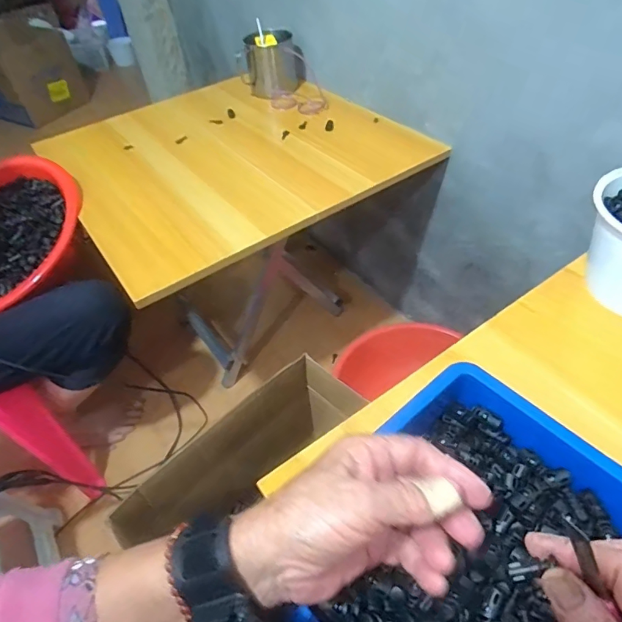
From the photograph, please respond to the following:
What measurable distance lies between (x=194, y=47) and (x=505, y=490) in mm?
1698

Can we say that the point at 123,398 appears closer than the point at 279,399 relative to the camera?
No

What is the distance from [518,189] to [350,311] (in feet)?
1.969

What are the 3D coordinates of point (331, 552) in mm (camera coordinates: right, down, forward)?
(11, 129, 247)

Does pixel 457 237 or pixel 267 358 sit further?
pixel 267 358

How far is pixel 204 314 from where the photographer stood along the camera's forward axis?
129.6 centimetres

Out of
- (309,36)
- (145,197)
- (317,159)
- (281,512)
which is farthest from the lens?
(309,36)

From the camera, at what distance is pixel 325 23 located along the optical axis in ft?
3.202

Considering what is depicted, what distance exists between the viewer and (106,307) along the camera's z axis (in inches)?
29.14

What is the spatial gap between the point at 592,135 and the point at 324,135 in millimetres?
468

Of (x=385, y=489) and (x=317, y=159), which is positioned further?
(x=317, y=159)

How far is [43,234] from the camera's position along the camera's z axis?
75.9cm

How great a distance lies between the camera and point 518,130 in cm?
70.8

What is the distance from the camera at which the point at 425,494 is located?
0.856 ft

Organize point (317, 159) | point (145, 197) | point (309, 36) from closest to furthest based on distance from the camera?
point (145, 197) < point (317, 159) < point (309, 36)

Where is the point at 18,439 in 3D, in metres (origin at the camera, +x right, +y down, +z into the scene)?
(-0.517, 0.227, 0.814)

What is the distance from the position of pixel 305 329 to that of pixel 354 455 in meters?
0.955

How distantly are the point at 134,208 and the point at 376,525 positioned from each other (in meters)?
0.667

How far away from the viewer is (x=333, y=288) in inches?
50.51

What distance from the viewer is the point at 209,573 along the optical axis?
24.7 centimetres

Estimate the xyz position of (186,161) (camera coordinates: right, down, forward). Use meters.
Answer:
(-0.238, -0.286, 0.883)

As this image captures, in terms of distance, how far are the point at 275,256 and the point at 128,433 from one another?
52.1 centimetres

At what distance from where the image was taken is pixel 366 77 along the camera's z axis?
0.938 metres
